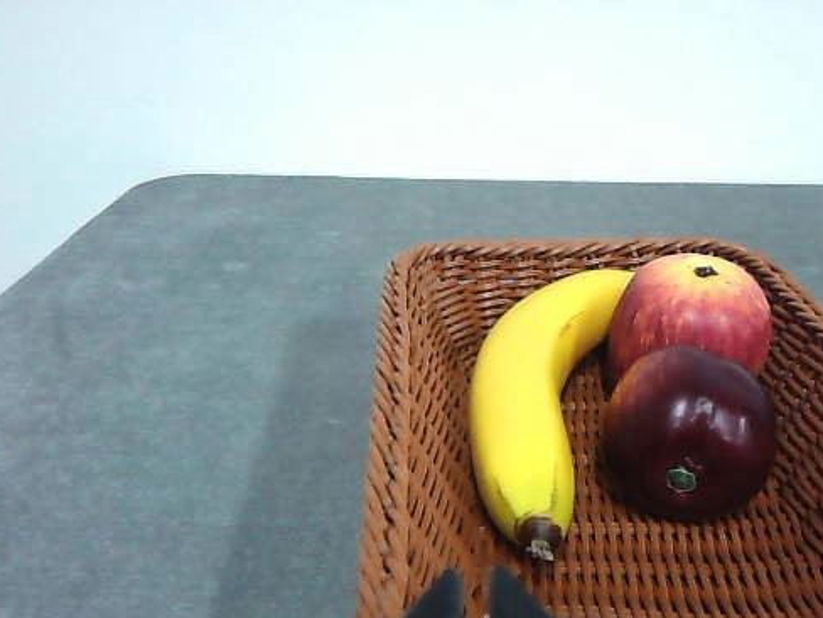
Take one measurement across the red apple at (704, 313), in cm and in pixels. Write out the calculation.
Actual size ≈ 6.7 cm
Opposite edges: (613, 320), (767, 309)
Apparent size = sqrt((767 - 613)^2 + (320 - 309)^2) = 154 px
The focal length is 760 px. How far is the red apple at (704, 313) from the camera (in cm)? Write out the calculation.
Depth = focal length * actual size / apparent size = 760 * 6.7 / 154 = 33.1 cm
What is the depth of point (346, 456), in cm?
35.2
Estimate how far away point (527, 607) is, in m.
0.106
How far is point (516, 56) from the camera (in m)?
0.672
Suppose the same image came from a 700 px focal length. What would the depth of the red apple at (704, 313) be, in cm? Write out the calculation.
Depth = focal length * actual size / apparent size = 700 * 6.7 / 154 = 30.5 cm
